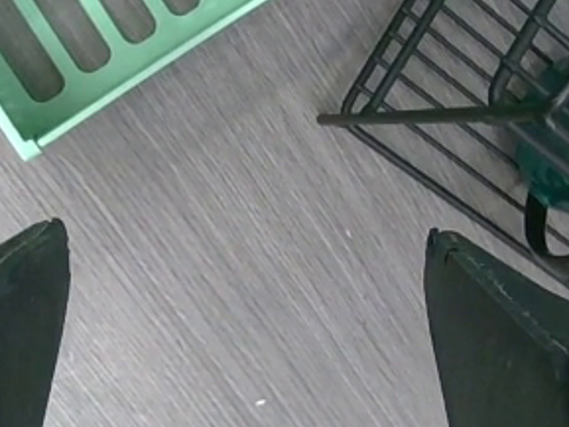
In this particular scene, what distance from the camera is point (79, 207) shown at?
33.7 cm

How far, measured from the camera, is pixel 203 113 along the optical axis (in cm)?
34.9

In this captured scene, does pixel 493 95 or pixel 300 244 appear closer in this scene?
pixel 493 95

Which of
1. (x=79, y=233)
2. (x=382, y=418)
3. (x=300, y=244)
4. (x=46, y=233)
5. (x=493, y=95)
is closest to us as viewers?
(x=46, y=233)

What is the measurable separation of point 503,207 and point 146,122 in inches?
7.37

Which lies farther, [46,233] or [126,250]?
[126,250]

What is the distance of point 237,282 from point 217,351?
0.109ft

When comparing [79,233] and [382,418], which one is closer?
[79,233]

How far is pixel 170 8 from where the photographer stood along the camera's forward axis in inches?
13.23

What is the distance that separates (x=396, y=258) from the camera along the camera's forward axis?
1.272ft

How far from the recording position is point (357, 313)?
38.5 centimetres

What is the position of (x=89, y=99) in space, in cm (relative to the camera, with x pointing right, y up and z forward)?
(-8.4, 4.9, 32.8)

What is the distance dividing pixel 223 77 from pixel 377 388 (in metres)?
0.172

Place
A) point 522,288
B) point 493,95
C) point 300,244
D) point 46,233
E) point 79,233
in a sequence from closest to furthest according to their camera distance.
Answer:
point 522,288, point 46,233, point 493,95, point 79,233, point 300,244

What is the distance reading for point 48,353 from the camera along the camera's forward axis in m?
0.136

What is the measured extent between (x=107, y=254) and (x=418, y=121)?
153 mm

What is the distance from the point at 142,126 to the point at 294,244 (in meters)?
0.091

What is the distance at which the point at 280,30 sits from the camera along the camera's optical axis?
1.165 feet

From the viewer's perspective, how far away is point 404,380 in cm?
39.7

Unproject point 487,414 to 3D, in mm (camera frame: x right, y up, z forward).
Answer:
(29, -29, 113)

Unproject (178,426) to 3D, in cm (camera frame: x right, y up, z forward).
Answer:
(-4.9, -9.8, 36.2)

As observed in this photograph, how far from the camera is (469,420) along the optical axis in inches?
4.84

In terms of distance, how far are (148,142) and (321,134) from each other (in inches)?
3.26
